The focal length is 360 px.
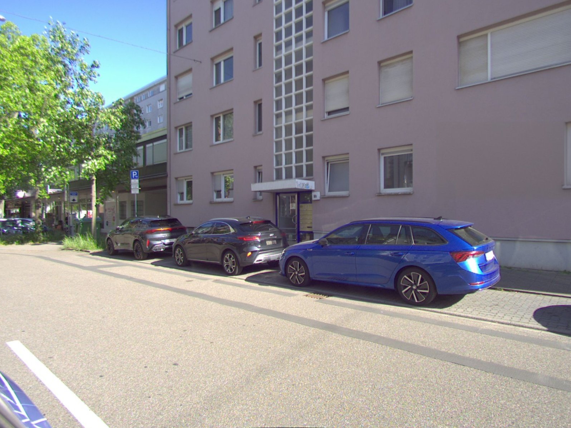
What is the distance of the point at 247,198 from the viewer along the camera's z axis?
15.6 meters

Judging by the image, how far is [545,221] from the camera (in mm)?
8312

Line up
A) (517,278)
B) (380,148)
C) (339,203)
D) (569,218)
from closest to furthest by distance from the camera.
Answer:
1. (517,278)
2. (569,218)
3. (380,148)
4. (339,203)

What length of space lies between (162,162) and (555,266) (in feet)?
75.2

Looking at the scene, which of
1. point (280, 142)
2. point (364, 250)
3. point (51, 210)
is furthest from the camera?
point (51, 210)

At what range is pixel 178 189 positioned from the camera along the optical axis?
19851 mm

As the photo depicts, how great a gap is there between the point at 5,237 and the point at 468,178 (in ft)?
83.0

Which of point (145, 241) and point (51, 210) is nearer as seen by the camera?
point (145, 241)

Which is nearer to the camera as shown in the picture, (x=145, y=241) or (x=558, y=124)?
(x=558, y=124)

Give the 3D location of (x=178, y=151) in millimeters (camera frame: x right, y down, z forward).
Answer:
(-5937, -3395, 19954)

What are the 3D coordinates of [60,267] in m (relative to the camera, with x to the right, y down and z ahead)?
(-7.20, 1.67, 11.55)

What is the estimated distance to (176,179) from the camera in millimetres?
19949

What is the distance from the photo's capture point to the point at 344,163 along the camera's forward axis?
12.7 metres

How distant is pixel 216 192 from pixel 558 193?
1370 centimetres

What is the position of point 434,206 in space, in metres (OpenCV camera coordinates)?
(4.27, -0.21, 10.10)

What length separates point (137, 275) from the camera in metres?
9.76

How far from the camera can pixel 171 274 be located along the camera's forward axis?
9.89 metres

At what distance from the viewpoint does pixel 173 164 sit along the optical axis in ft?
65.1

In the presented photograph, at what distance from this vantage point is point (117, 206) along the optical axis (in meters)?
29.8

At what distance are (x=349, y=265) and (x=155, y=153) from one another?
874 inches

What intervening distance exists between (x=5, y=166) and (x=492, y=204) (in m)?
26.1

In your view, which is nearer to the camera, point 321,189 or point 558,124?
point 558,124

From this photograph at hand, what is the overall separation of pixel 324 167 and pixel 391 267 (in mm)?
7131
